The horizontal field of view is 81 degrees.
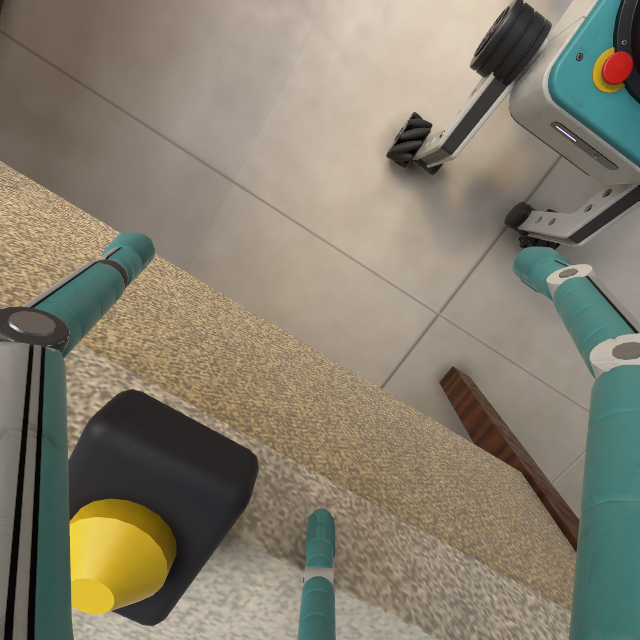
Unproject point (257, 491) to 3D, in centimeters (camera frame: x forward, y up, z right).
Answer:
(22.9, -10.5, -3.8)

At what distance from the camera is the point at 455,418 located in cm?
105.2

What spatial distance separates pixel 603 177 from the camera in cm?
56.3

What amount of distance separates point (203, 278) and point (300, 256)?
0.26 metres

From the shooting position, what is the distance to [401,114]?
0.82 metres

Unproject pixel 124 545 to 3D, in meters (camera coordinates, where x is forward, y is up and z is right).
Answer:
(0.122, -0.074, -0.064)

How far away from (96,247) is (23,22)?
74.3 cm

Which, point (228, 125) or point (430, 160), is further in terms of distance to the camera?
point (228, 125)

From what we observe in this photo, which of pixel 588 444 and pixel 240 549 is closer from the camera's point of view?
pixel 588 444

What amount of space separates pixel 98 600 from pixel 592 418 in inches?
5.90

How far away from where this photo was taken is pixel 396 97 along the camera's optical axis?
813 mm

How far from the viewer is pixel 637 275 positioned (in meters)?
0.91

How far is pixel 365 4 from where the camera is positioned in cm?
76.4

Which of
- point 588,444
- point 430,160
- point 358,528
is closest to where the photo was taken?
point 588,444

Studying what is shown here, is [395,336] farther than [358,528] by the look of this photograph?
Yes

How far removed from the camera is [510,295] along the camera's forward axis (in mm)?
938

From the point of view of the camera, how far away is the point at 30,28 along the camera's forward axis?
79.9 centimetres

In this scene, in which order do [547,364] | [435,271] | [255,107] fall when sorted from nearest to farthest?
[255,107]
[435,271]
[547,364]

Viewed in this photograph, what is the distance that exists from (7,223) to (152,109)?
592 mm

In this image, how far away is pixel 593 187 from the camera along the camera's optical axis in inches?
33.65

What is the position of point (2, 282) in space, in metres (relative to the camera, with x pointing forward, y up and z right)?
(0.304, 0.031, -0.258)

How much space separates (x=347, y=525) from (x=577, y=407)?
1047 millimetres

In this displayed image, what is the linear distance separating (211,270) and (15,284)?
0.64m
